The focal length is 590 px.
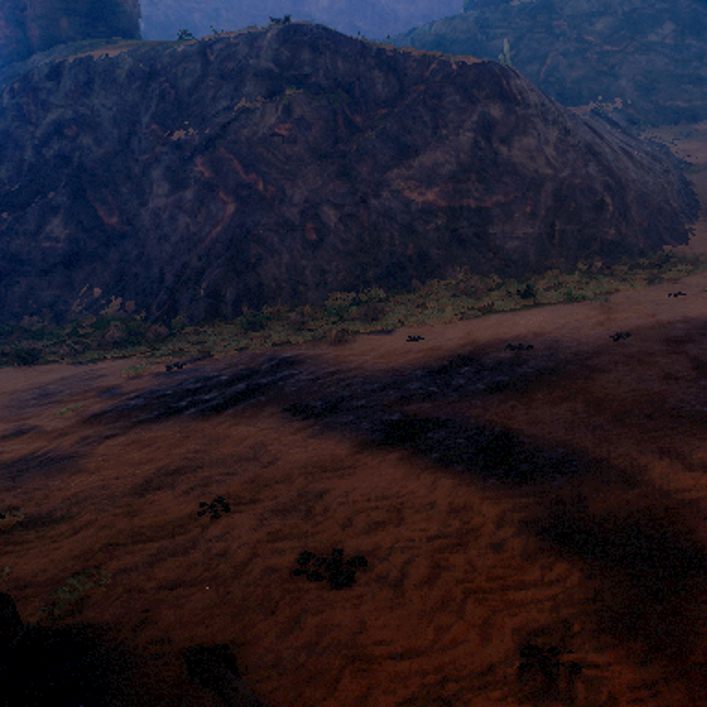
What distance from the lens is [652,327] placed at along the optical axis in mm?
14745

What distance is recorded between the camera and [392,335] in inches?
730

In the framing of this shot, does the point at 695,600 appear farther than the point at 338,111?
No

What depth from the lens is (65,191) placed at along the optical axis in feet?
111

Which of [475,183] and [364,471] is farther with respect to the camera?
[475,183]

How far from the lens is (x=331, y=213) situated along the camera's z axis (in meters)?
26.3

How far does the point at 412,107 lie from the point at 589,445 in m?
24.2

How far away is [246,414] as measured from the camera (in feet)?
42.2

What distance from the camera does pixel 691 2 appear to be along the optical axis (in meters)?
52.9

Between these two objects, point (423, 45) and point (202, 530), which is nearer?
point (202, 530)

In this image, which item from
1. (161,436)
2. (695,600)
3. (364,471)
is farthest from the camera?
(161,436)

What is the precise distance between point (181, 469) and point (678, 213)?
27.2 m

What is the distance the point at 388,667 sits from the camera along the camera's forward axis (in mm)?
4880

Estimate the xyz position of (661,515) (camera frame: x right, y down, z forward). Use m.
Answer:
(3.63, 1.90, 6.34)

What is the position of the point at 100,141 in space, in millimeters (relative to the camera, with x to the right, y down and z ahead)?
(-13090, -10934, 35963)

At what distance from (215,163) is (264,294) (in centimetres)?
879

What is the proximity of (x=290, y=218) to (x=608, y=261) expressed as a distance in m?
13.6

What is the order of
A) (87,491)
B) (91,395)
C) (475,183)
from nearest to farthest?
(87,491) < (91,395) < (475,183)

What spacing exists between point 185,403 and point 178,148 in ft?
69.6

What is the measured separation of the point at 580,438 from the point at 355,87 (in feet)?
89.7

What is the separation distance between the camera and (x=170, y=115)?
34.9m

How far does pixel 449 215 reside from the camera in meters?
26.2

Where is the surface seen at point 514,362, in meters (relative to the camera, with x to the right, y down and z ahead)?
(3.80, 0.24, 13.57)
